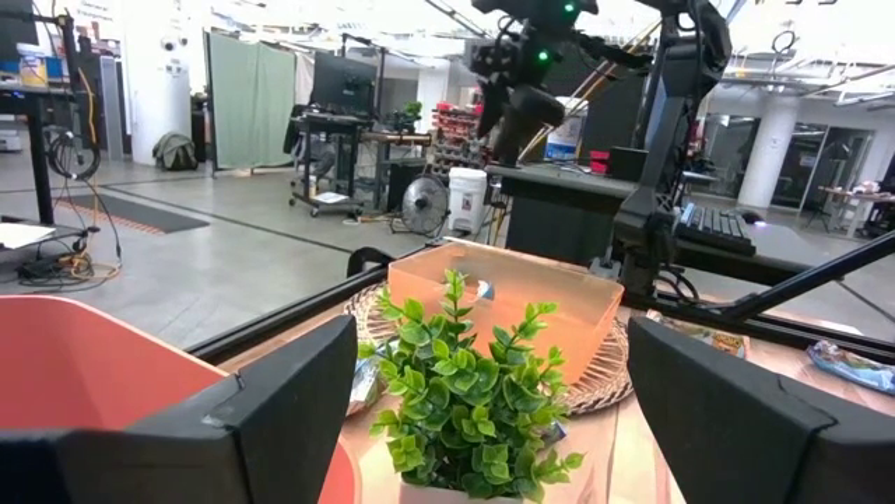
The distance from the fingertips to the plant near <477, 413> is 12.0 centimetres.
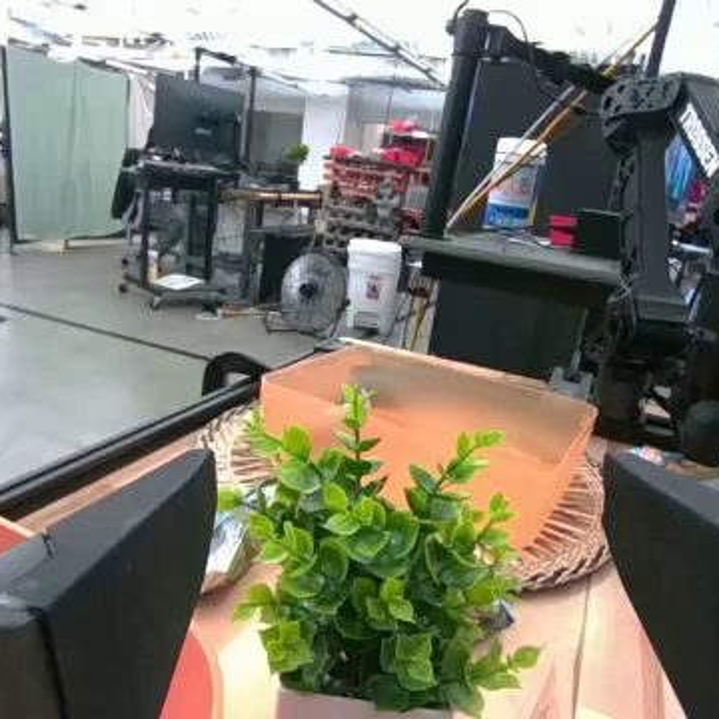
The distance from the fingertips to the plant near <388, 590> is 12.0 centimetres.
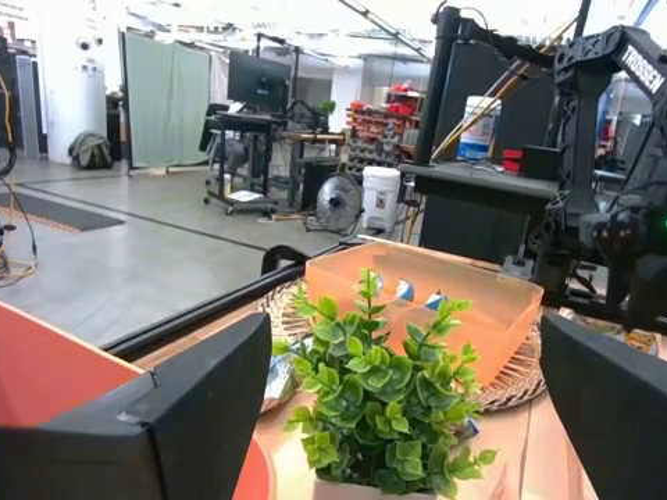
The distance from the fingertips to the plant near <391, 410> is 12.0 centimetres.
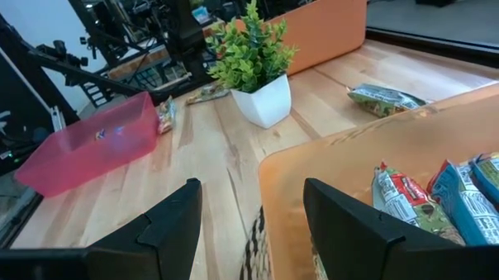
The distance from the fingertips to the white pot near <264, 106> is 29.1 centimetres.
